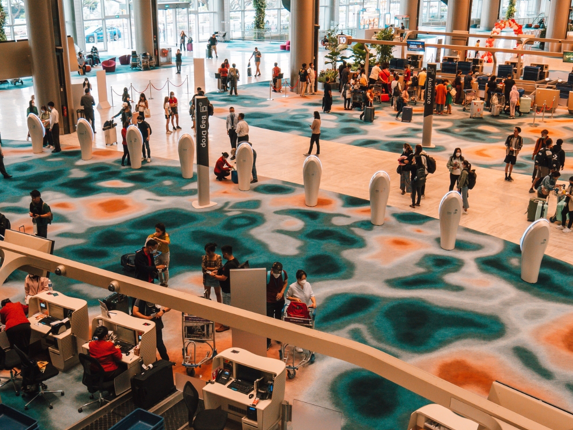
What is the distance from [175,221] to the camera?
14.4 m

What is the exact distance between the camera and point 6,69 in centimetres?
2145

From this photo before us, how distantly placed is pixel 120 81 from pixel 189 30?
16793mm

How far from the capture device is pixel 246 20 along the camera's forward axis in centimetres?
5477

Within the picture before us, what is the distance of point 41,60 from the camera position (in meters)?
21.7

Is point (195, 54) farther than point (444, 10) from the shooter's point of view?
No

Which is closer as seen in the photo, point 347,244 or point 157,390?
point 157,390

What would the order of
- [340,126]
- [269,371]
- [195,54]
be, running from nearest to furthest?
1. [269,371]
2. [340,126]
3. [195,54]

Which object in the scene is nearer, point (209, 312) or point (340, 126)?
point (209, 312)

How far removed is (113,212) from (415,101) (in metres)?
17.2

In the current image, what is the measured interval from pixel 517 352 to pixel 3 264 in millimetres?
7174

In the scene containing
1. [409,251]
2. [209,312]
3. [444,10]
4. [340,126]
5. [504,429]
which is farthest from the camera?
[444,10]

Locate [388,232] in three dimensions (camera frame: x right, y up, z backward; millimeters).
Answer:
(2214, -377, -13998)

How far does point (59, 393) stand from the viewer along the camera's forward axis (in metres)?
8.41

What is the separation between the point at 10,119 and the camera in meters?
24.8

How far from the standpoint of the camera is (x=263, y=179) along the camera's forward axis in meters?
17.6

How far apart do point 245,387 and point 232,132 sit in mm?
12000

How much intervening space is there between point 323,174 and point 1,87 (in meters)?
22.1

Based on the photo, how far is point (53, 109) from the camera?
818 inches

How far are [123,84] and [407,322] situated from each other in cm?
2707

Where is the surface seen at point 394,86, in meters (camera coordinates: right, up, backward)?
(4.62, 5.53, -27.61)

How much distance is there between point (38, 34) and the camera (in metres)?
21.5

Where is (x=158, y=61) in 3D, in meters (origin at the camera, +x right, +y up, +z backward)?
(-8.31, 9.94, -41.05)
